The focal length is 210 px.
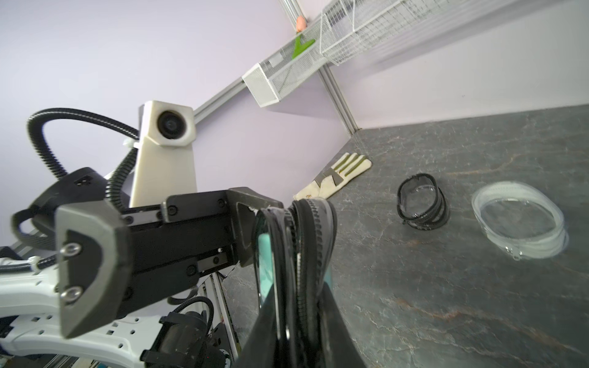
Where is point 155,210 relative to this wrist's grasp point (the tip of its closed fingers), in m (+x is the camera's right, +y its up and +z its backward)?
(-0.103, 0.030, -0.054)

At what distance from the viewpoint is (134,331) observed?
1.087ft

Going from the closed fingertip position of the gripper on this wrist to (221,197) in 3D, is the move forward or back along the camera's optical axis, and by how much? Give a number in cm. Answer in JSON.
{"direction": "forward", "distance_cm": 8.4}

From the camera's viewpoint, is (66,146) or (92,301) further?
(66,146)

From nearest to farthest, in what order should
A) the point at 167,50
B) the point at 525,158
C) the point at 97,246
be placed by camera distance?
the point at 97,246 → the point at 525,158 → the point at 167,50

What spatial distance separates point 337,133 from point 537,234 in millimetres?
647

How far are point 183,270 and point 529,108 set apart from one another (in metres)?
0.681

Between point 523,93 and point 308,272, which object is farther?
point 523,93

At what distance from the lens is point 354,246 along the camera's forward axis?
43.3 centimetres

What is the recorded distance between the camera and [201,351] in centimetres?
34.4

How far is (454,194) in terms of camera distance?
0.390 m

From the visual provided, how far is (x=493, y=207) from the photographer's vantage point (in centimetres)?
33.0

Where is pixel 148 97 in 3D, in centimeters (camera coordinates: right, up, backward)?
(-38.5, 19.7, -53.5)

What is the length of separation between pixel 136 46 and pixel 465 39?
776 mm

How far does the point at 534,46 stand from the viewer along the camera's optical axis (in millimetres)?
385

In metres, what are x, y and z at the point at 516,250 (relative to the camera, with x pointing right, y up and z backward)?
(0.286, -0.087, -0.267)

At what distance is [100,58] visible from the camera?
1.586 feet

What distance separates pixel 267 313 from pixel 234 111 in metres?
0.648

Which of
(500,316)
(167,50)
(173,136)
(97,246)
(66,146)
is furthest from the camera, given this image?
(167,50)

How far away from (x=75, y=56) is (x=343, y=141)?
2.679 feet

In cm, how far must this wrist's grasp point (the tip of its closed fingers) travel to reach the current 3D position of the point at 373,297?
30.5

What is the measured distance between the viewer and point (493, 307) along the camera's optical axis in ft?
0.821

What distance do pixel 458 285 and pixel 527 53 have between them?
44.1cm

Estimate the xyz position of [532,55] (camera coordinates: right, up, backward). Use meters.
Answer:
(0.454, 0.221, -0.394)

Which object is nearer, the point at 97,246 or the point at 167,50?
the point at 97,246

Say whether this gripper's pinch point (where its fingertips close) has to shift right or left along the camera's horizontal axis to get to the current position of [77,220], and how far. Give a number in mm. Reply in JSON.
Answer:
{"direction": "left", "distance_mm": 101}

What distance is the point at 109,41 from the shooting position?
489mm
